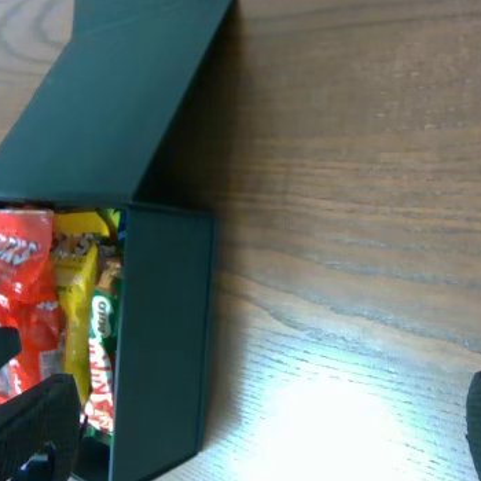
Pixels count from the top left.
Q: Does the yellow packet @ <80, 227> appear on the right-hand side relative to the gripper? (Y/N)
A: N.
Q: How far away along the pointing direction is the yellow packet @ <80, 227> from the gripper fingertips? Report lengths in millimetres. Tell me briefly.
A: Roughly 239 millimeters ahead of the tips.
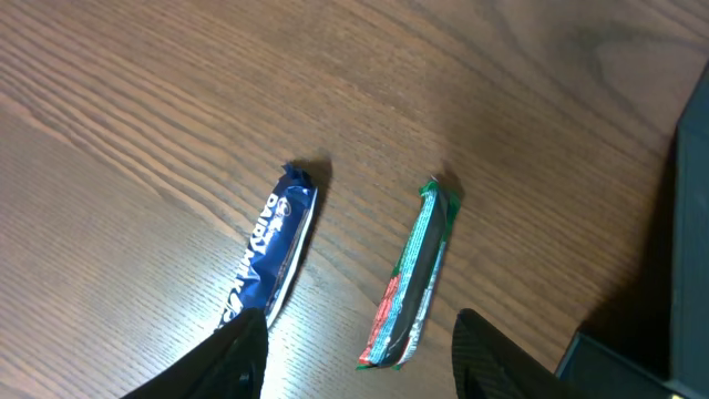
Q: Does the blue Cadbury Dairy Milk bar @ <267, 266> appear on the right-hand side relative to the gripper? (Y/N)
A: N.
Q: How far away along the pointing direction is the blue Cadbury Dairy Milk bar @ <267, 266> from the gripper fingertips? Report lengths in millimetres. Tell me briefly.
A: Roughly 131 millimeters ahead of the tips.
